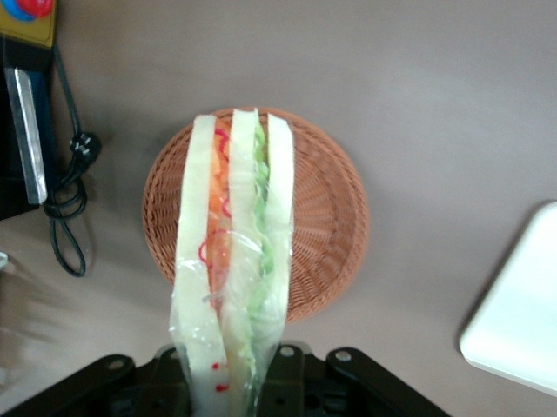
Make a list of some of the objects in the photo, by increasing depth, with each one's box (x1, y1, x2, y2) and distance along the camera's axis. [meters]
1. black yellow device: [0, 0, 57, 220]; 0.394 m
2. black power cord: [44, 44, 102, 277]; 0.463 m
3. brown wicker basket: [143, 108, 369, 322]; 0.471 m

